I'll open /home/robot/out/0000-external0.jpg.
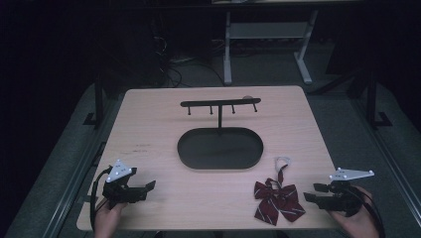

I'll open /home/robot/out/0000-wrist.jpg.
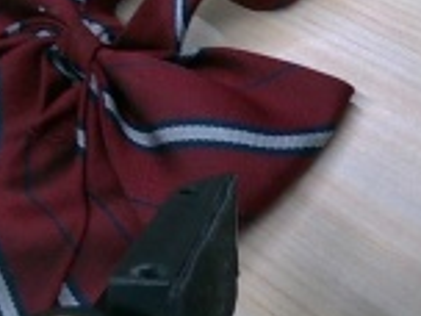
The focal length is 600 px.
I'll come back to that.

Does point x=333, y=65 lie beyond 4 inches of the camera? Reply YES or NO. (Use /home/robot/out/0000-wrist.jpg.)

YES

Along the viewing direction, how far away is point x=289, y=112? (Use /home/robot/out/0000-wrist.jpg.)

Point x=289, y=112 sits about 5.4 inches away.

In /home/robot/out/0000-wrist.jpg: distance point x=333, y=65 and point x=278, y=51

They're about 0.6 inches apart.

